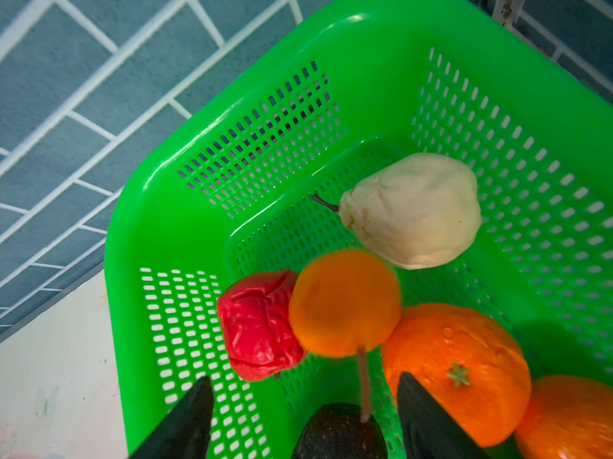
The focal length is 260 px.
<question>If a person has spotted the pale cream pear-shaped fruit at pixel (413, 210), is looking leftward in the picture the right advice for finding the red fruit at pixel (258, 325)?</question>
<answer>yes</answer>
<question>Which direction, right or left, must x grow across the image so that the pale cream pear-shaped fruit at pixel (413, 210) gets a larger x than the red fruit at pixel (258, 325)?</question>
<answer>right</answer>
